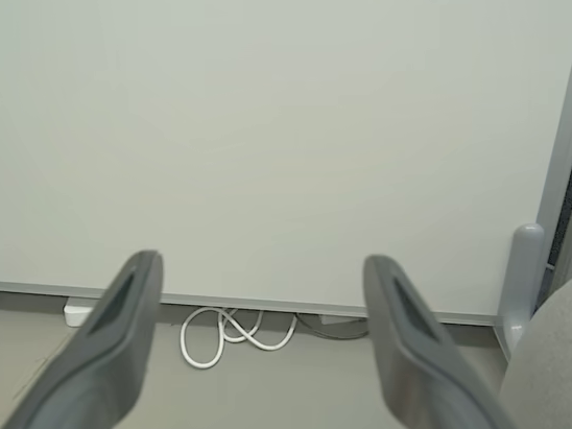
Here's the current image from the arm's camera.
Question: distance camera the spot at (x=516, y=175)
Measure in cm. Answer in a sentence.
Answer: The estimated depth of the spot at (x=516, y=175) from the camera is 69.4 cm.

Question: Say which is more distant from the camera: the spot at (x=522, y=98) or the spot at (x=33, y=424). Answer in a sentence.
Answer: Of the spot at (x=522, y=98) and the spot at (x=33, y=424), the camera is farther from the spot at (x=522, y=98).

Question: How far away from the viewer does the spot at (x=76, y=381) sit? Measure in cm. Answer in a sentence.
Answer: The estimated depth of the spot at (x=76, y=381) from the camera is 7.3 cm.

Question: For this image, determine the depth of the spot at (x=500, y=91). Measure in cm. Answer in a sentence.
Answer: The depth of the spot at (x=500, y=91) is 65.0 cm.

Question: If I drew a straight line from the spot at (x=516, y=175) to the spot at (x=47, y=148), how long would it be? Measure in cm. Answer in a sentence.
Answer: Taking depth into account, the spot at (x=516, y=175) and the spot at (x=47, y=148) are 67.6 cm apart.

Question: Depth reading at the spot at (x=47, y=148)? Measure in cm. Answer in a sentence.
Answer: From the viewpoint of this photo, the spot at (x=47, y=148) is 76.7 cm away.

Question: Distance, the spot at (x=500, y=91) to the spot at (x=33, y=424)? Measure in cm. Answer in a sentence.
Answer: Taking depth into account, the spot at (x=500, y=91) and the spot at (x=33, y=424) are 68.1 cm apart.

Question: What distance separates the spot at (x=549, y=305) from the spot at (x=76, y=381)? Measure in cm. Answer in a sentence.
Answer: Measured in 3D, the distance from the spot at (x=549, y=305) to the spot at (x=76, y=381) is 49.0 cm.

